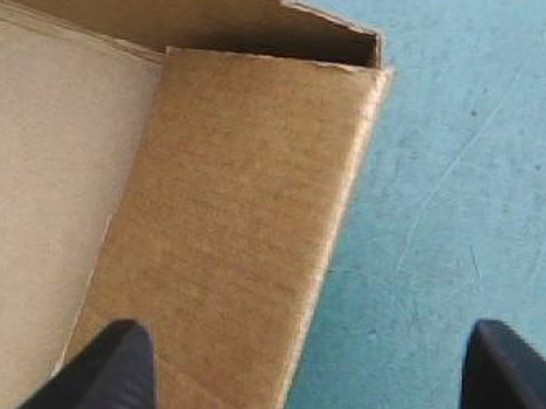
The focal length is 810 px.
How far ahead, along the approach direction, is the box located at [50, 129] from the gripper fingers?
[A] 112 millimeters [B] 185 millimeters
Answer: B
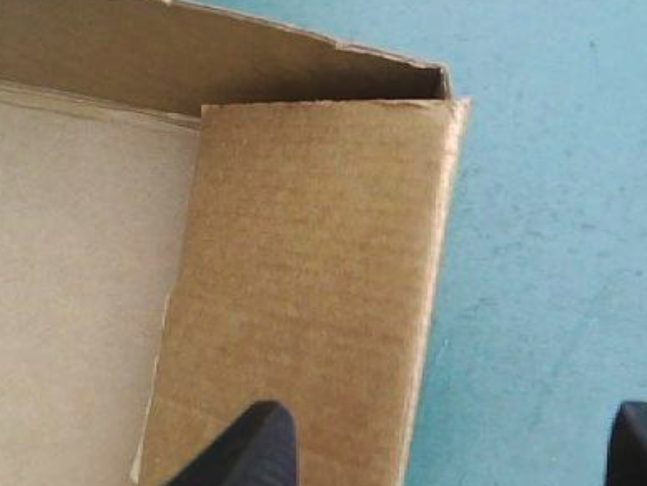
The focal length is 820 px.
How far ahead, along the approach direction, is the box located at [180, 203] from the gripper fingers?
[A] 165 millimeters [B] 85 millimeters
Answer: A
